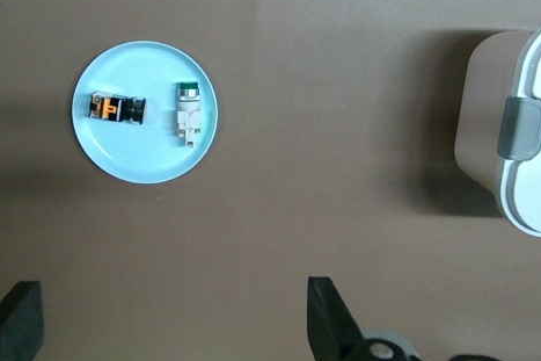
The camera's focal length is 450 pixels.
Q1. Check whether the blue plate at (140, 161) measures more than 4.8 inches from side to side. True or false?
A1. True

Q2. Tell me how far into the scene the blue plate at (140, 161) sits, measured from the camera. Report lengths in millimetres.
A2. 602 millimetres

